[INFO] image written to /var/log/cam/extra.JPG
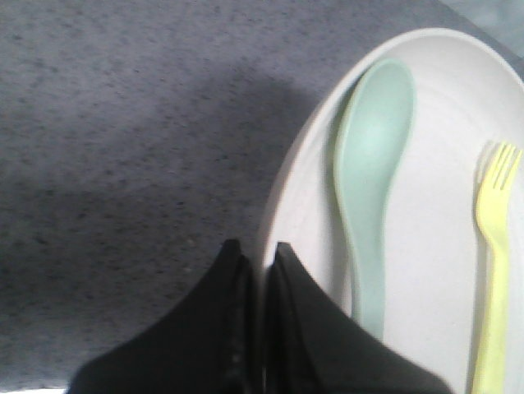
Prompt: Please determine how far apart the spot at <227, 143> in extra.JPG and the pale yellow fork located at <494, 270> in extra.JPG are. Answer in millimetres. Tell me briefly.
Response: Straight line: 179 mm.

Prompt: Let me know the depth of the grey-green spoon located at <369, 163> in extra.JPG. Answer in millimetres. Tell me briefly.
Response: 169 mm, roughly.

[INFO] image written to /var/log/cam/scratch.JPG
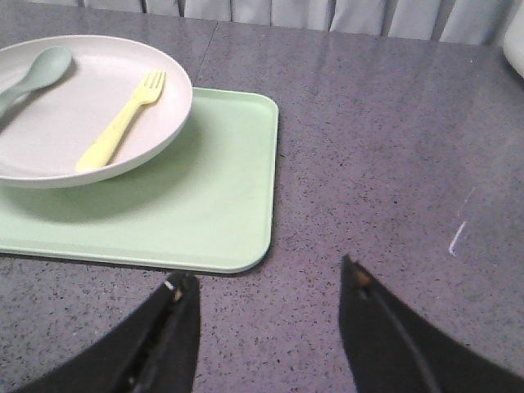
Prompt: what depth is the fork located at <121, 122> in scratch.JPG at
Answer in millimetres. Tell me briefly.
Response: Maybe 426 mm.

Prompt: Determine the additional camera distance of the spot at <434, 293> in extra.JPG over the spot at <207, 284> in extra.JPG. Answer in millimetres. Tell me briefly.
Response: The gap is 106 mm.

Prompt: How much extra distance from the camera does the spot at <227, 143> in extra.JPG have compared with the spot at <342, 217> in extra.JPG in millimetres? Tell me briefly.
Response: Something like 118 mm.

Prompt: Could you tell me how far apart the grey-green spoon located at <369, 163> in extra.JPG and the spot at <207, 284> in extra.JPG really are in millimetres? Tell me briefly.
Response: Best guess: 101 mm.

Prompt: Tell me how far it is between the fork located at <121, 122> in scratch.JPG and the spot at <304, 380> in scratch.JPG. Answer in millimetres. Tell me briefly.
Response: 306 mm or so.

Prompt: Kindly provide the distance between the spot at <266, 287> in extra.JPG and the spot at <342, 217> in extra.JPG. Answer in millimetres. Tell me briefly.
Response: Roughly 63 mm in a straight line.

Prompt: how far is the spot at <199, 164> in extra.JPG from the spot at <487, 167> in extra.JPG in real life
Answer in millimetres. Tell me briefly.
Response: Somewhere around 170 mm.

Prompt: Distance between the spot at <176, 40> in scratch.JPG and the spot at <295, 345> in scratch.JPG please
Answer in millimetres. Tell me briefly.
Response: 509 mm or so.

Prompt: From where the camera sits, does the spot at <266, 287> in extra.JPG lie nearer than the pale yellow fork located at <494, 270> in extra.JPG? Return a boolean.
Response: True

